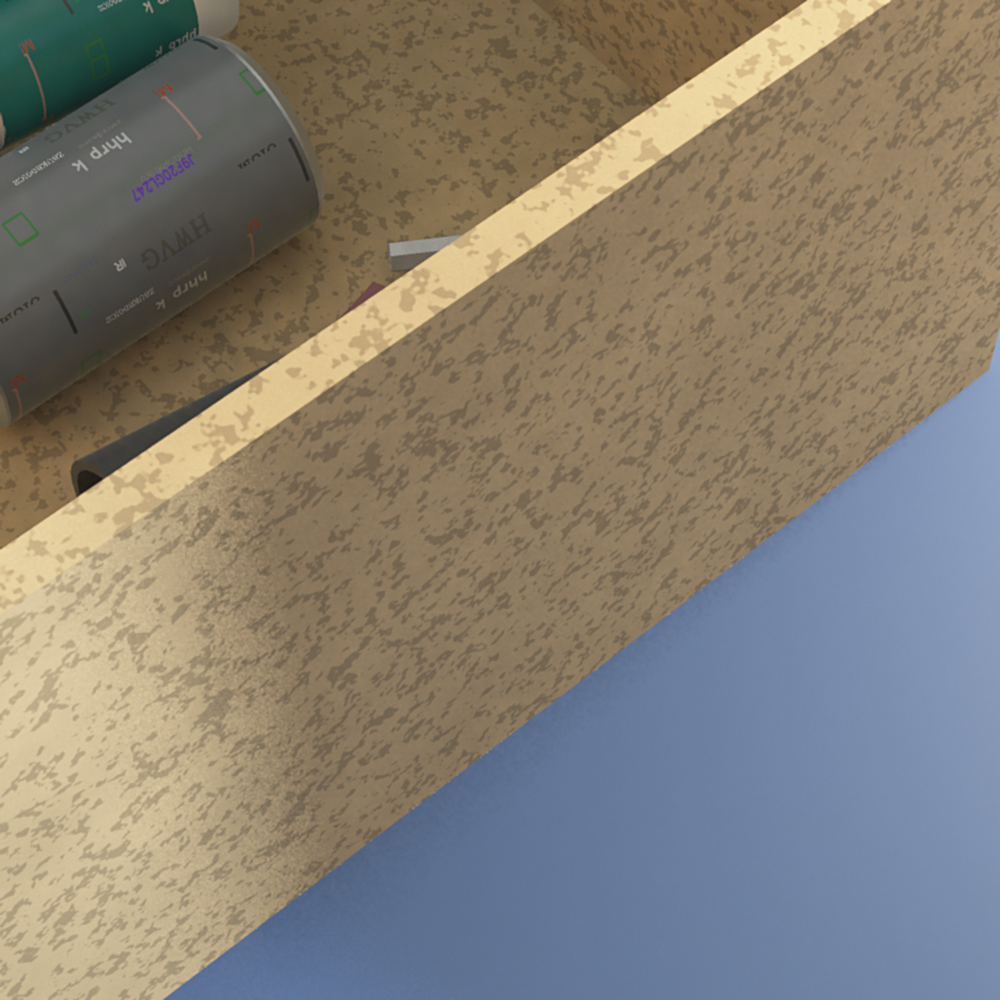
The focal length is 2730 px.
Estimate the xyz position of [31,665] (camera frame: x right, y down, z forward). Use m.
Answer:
(-0.095, 0.034, 0.553)

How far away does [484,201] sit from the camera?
85.1 centimetres

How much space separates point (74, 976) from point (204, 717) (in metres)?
0.092

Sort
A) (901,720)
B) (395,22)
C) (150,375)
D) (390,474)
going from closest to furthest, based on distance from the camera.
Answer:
(390,474), (901,720), (150,375), (395,22)

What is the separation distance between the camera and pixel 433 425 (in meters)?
0.600

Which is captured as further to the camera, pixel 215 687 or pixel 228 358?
pixel 228 358

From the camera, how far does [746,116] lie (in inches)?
23.58

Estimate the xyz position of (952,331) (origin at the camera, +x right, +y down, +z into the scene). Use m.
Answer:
(0.129, -0.048, 0.777)

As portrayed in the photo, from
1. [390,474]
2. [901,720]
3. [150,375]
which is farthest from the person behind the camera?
[150,375]

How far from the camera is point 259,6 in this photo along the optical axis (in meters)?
0.894

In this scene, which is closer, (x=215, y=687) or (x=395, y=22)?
(x=215, y=687)

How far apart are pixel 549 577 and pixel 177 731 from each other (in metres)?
0.124

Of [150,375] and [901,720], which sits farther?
[150,375]

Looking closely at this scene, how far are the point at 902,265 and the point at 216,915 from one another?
0.247 metres

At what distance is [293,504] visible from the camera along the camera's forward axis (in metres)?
0.581

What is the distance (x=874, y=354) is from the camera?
748 millimetres

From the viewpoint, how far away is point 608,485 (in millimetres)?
687

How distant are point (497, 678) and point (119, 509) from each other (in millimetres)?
202

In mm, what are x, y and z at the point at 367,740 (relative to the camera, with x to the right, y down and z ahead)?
(-34, 61, 695)

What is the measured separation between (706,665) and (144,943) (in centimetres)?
18.1

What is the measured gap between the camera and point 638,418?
67.1 cm

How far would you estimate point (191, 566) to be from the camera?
569mm

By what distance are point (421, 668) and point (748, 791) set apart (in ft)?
0.376
